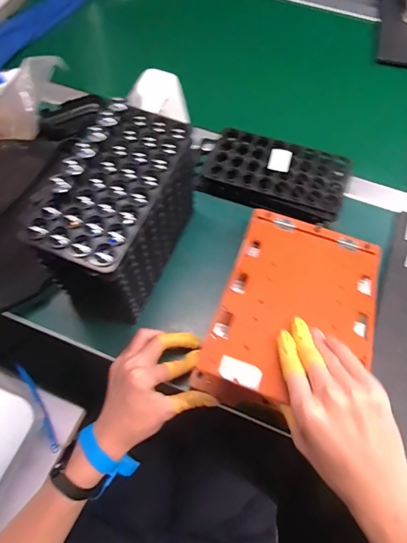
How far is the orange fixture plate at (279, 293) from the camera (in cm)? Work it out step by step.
Edge pixels: (296, 219), (233, 406)
Physical size ≈ 21.6 cm
Size in pixels = √((296 − 233)² + (406 − 219)²) = 197 px
Focal length ≈ 370 px
Distance = focal length × physical size ÷ size in pixels = 370 × 21.6 ÷ 197 = 40.6 cm
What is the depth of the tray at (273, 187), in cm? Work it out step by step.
Edge pixels: (205, 158), (344, 195)
Physical size ≈ 21.1 cm
Size in pixels = √((344 − 205)² + (195 − 158)²) = 144 px
Distance = focal length × physical size ÷ size in pixels = 370 × 21.1 ÷ 144 = 54.2 cm
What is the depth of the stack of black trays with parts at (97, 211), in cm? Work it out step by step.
Edge pixels: (174, 119), (78, 305)
Physical size ≈ 24.8 cm
Size in pixels = √((174 − 78)² + (305 − 119)²) = 209 px
Distance = focal length × physical size ÷ size in pixels = 370 × 24.8 ÷ 209 = 43.9 cm
